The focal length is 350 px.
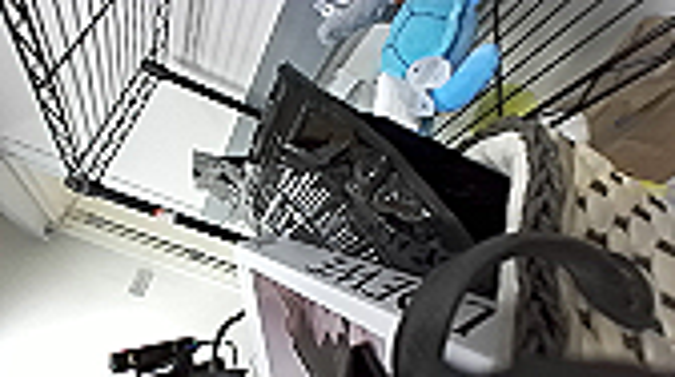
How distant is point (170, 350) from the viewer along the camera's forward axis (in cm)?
50.3
